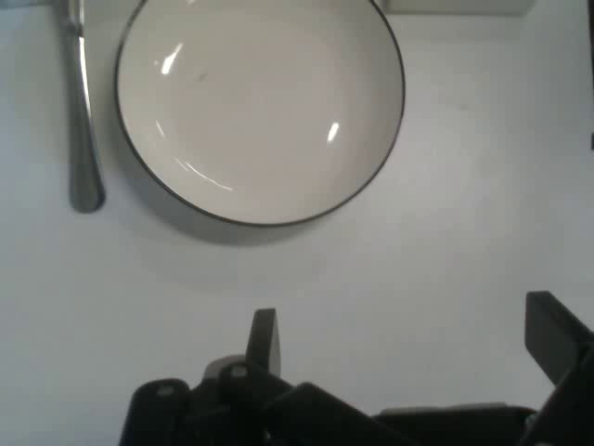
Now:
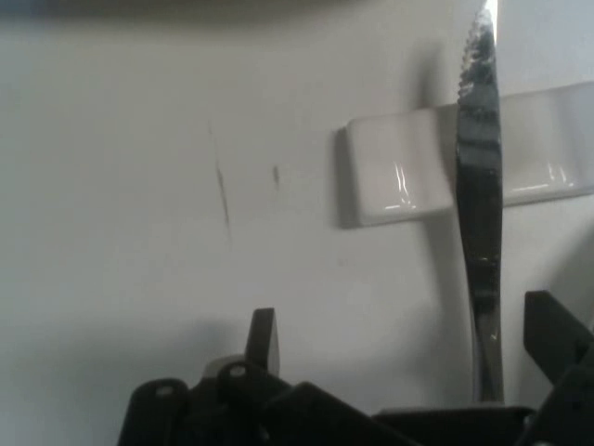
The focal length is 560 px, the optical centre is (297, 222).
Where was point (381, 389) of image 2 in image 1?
[23, 102]
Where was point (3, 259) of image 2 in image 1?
out of view
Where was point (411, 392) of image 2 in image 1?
[42, 104]
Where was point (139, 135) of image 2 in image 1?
out of view
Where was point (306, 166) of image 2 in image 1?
out of view
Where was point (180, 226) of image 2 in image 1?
out of view
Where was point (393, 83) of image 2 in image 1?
out of view
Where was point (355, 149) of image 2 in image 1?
out of view
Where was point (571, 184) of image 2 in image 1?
out of view
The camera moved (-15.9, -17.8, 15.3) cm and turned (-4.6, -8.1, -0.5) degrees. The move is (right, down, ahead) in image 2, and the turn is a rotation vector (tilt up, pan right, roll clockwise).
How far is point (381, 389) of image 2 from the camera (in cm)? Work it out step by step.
Same point in image 1: (23, 102)
Lens distortion: small
Corrected for the turn = (23, 102) rotated by (4.6, 8.1, 0.5) degrees = (112, 60)
Parallax in y = 60 - 389 = -329 px
Pixels from centre = 60 - 222 = -162 px
Depth = (focal length · move down - pixels from centre · move ahead) / parallax = (560 · (-17.8) - (-162) · 15.3) / (-329) = (-9968 - (-2478.6)) / (-329) = -7489.4 / (-329) = 22.8 cm
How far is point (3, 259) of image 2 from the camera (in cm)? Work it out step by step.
Same point in image 1: out of view, so can't triangulate
Depth ≈ 24.2 cm
